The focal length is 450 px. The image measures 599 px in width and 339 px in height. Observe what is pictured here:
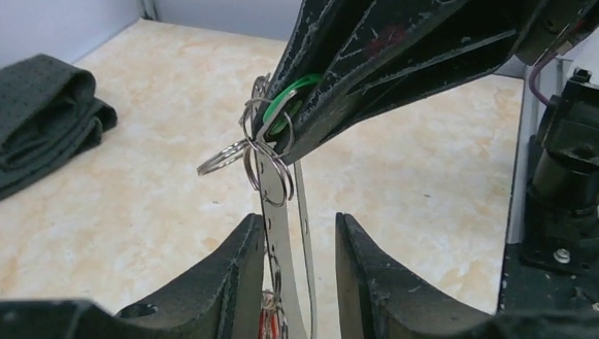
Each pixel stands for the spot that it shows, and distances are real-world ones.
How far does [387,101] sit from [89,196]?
471mm

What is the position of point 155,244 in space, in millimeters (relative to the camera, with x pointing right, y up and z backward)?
(-151, -78, -464)

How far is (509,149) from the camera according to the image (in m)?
0.54

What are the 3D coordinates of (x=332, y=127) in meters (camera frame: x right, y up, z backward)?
(0.010, 0.013, -0.140)

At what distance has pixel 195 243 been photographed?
0.46m

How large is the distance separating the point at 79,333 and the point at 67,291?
1.502 ft

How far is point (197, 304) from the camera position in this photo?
0.251 feet

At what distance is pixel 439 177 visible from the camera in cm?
51.5

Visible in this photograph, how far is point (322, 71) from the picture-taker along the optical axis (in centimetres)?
12.1

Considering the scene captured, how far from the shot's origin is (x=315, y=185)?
20.31 inches

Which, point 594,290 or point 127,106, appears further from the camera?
point 127,106

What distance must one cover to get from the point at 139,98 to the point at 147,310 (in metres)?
0.65

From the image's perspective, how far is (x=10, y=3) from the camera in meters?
0.67

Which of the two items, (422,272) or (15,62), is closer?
(422,272)

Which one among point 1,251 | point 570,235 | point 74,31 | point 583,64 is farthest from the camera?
point 74,31

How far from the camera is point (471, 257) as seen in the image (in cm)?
43.3

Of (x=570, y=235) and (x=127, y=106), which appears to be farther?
(x=127, y=106)

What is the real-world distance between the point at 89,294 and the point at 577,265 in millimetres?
460

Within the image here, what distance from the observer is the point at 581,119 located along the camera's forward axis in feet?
1.22

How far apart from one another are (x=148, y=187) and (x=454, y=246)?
1.141 feet

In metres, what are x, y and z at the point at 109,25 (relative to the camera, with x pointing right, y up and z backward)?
(-0.363, 0.276, -0.848)

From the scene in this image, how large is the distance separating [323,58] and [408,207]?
391mm

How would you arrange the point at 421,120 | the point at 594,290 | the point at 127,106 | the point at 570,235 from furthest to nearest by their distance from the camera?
1. the point at 127,106
2. the point at 421,120
3. the point at 570,235
4. the point at 594,290
